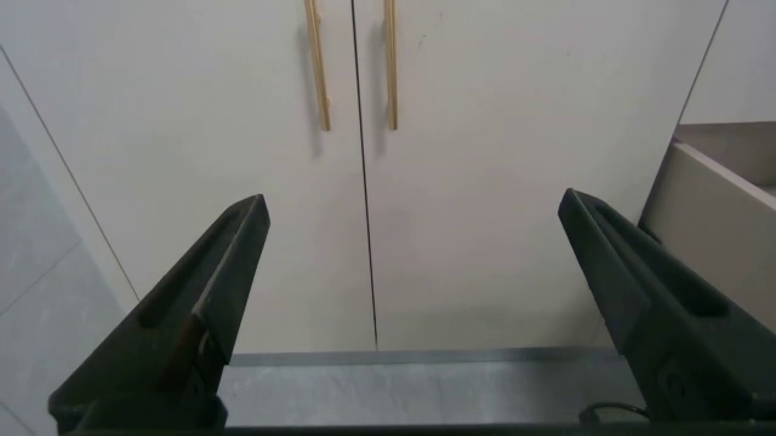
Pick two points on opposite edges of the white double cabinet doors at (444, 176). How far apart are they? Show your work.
Actual size ≈ 74.9 cm
Edges: (73, 176), (654, 176)
Size in pixels = 654 - 73 = 581 px
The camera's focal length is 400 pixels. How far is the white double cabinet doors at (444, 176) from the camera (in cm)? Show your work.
Depth = focal length · actual size / size in pixels = 400 · 74.9 / 581 = 51.6 cm
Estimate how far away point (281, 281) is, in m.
0.61
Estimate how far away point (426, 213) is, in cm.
54.0
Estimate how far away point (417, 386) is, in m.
0.77
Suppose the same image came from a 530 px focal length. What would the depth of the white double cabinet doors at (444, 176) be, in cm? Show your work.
Depth = focal length · actual size / size in pixels = 530 · 74.9 / 581 = 68.3 cm
